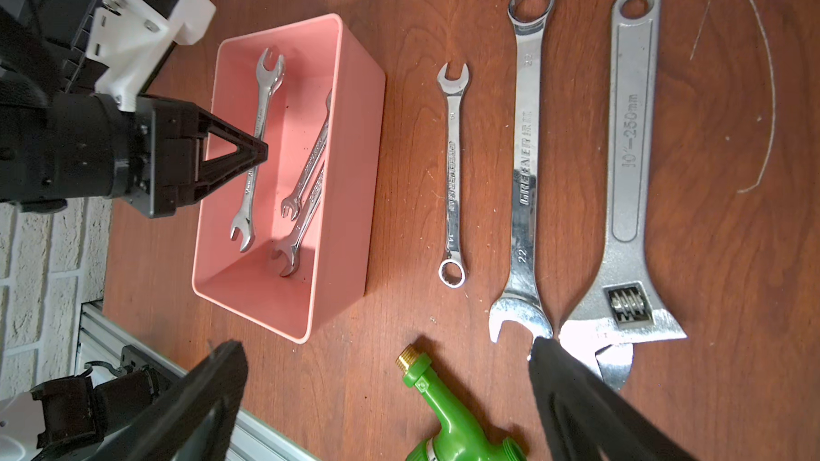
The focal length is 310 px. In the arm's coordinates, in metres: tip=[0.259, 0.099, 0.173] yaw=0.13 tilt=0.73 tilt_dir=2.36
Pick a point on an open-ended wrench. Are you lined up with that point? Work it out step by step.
Open-ended wrench: pixel (261, 105)
Going straight down, the gripper lands at: (496, 274)
Offset right in the image ≈ -0.209 m
Offset up in the image ≈ 0.140 m
Image right, in the arm's axes = (cos(yaw), sin(yaw)) = (cos(0.13), sin(0.13)) = (0.992, 0.130)
Image up, in the arm's axes = (-sin(yaw), cos(yaw)) = (-0.130, 0.992)
Move = offset right × image right + offset up × image up = -0.209 × (0.992, 0.130) + 0.140 × (-0.130, 0.992) = (-0.226, 0.112) m
Target = tip + move = (0.259, 0.099) + (-0.226, 0.112) = (0.033, 0.211) m
Distance to move = √((-0.226)² + 0.112²) = 0.252 m
Lined up (within 0.02 m)? 0.252 ≥ 0.02, so no
